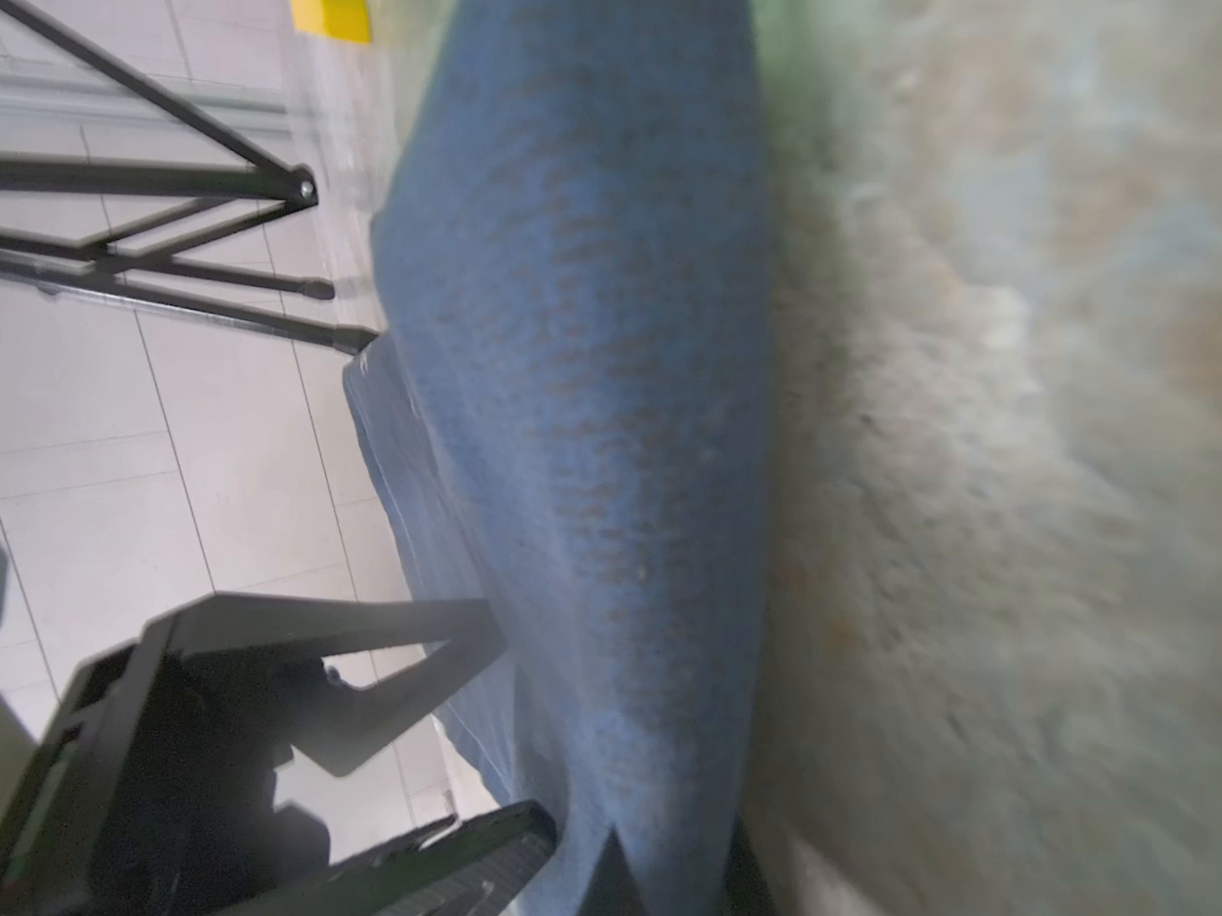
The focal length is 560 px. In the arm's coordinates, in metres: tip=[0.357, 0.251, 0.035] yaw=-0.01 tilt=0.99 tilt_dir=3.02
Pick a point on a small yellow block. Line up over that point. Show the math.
Small yellow block: pixel (338, 18)
Where the gripper would land: (761, 764)
Gap right in the image: about -0.236 m
Gap up in the image: about 0.161 m
Image right, in the arm's axes = (cos(yaw), sin(yaw)) = (cos(-0.01), sin(-0.01)) = (1.000, -0.010)
Image up, in the arm's axes = (-sin(yaw), cos(yaw)) = (0.010, 1.000)
Move = gap right * image right + gap up * image up = -0.236 * (1.000, -0.010) + 0.161 * (0.010, 1.000) = (-0.234, 0.163) m
Goal = tip + move = (0.357, 0.251) + (-0.234, 0.163) = (0.123, 0.414) m
Length of the move = sqrt((-0.234)^2 + 0.163^2) = 0.285 m
Already lined up (within 0.02 m)? 0.285 >= 0.02, so no
